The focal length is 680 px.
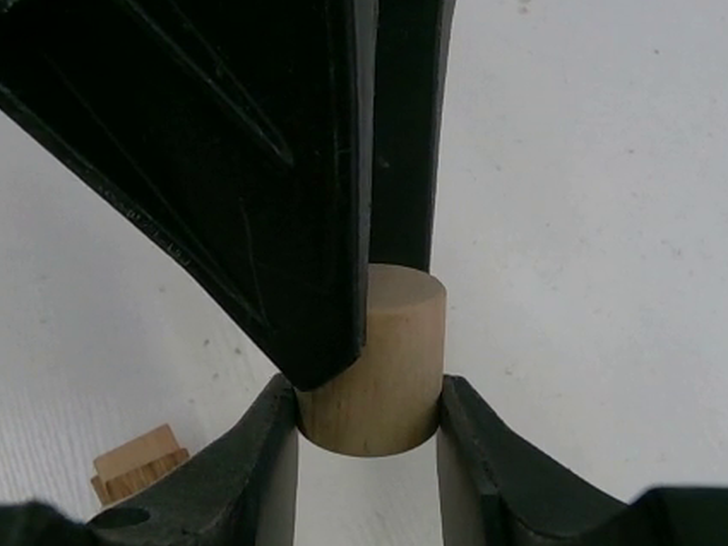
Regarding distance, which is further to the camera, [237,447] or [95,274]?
[95,274]

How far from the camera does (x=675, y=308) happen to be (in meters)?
0.348

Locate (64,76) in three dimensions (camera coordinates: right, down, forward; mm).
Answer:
(-38, -25, 87)

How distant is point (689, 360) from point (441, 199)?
152mm

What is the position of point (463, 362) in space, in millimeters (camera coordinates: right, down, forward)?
(47, 43, 320)

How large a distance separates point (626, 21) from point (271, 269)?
44.7 centimetres

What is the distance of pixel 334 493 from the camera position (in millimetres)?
294

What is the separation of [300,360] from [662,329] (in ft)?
0.918

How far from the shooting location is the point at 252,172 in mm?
95

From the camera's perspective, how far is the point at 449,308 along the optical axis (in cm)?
33.3

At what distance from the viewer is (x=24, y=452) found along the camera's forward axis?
286 millimetres

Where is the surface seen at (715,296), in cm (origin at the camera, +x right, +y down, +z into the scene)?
(18.8, 1.3, 35.4)

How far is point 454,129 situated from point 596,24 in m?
0.152

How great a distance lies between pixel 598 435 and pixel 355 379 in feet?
0.755

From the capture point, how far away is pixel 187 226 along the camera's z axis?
0.328 ft

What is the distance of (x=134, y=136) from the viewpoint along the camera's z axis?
0.302ft

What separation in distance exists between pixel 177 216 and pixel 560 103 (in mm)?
363

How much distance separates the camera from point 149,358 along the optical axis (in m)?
0.312

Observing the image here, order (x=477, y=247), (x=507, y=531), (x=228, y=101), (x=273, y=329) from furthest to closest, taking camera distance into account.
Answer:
(x=477, y=247) → (x=273, y=329) → (x=228, y=101) → (x=507, y=531)

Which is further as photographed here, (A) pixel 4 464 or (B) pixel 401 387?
(A) pixel 4 464

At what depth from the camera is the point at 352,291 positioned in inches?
4.27

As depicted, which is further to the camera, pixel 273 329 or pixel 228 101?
pixel 273 329

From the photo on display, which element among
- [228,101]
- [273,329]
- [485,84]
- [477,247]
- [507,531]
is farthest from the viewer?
[485,84]
